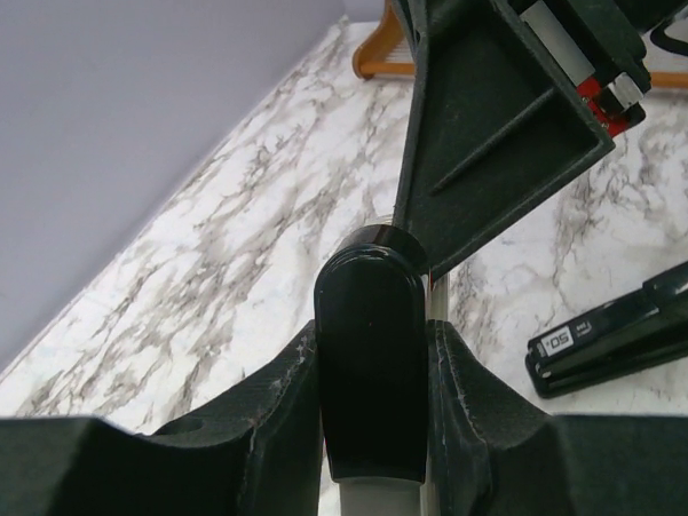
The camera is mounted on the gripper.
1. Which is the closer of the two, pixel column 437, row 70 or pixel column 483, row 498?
pixel column 483, row 498
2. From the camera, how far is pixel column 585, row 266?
376 millimeters
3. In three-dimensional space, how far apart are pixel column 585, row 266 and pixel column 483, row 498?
362 millimeters
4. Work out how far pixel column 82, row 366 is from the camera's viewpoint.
534 millimeters
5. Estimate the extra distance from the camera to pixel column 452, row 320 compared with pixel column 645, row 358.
91 millimeters
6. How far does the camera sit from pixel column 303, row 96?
738 millimeters
